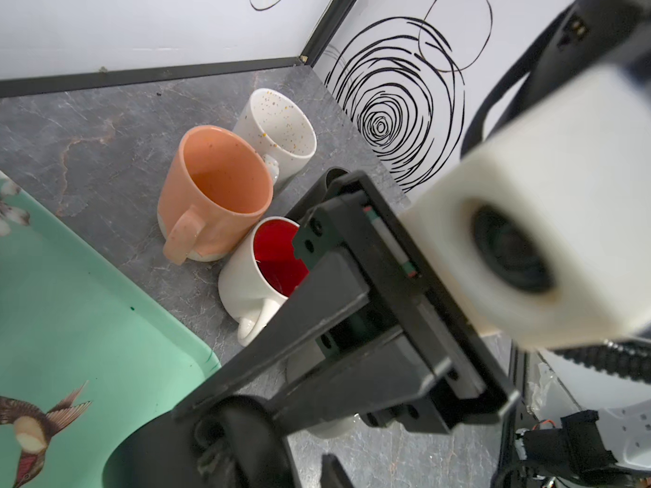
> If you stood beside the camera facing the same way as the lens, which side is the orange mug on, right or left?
left
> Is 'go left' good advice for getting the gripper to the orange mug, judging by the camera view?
yes
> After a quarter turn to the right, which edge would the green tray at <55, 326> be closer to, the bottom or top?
top
